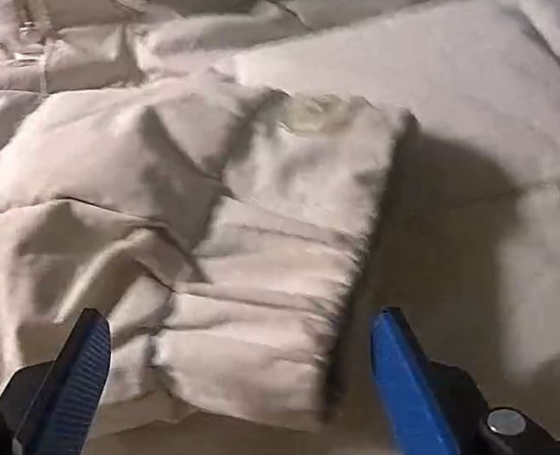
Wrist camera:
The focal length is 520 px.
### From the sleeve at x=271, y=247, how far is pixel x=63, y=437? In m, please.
0.08 meters.

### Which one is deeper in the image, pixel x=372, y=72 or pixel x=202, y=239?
Pixel x=372, y=72.

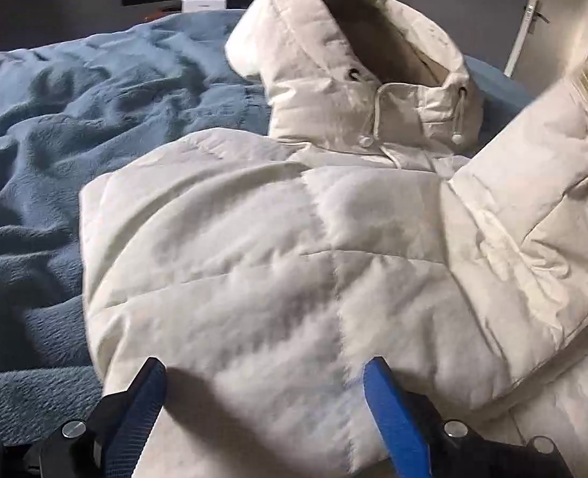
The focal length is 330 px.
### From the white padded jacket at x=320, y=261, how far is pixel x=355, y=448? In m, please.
0.08 meters.

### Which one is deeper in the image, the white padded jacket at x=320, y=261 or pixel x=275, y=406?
The white padded jacket at x=320, y=261.

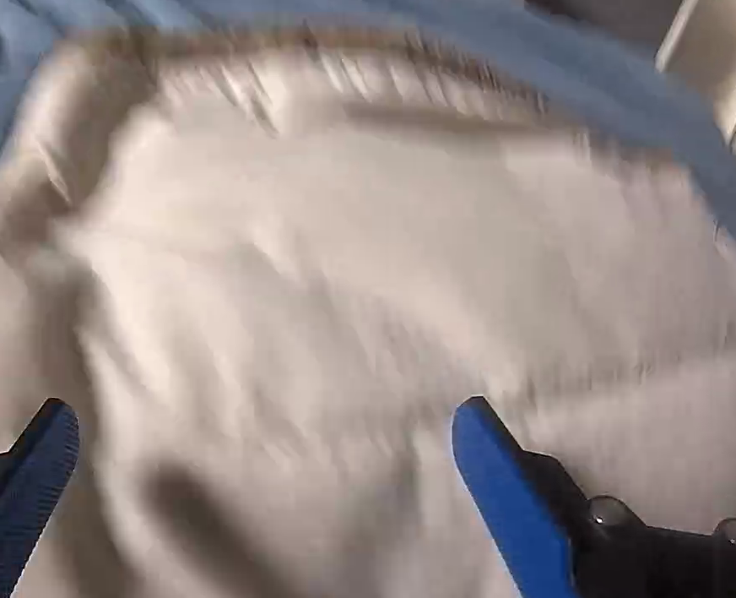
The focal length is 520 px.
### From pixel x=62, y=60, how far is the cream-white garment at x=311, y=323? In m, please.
0.17 meters.

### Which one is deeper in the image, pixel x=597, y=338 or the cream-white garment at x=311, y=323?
Pixel x=597, y=338.

